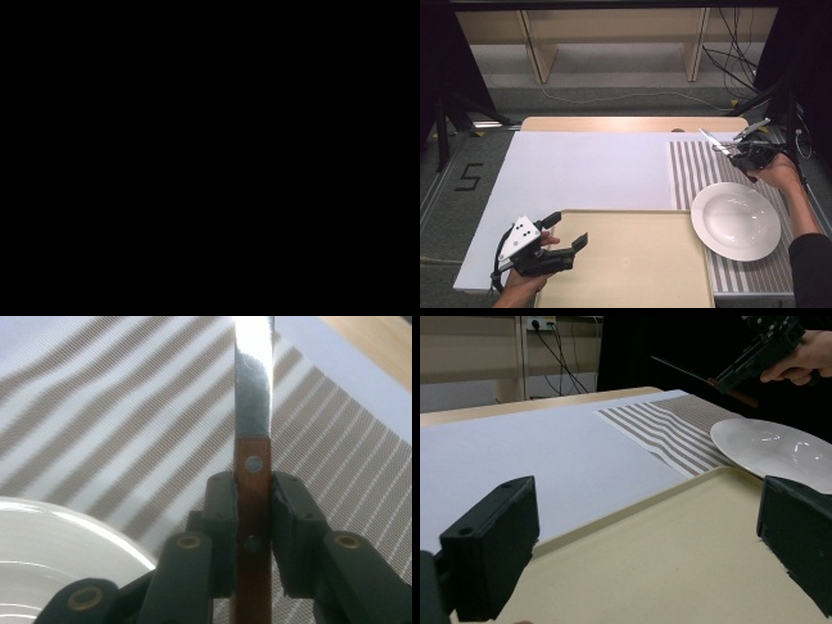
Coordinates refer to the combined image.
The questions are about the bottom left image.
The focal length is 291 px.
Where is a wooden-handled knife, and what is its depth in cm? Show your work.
Position in the image: (252, 481)
Edge pixels: (234, 475), (271, 476)
Apparent span = sqrt((271 - 234)^2 + (476 - 475)^2) = 37 px
True span ≈ 1.1 cm
Distance = focal length * true span / apparent span = 291 * 1.1 / 37 = 8.7 cm
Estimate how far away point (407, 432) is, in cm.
23.7
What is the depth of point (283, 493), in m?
0.09
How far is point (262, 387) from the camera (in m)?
0.09
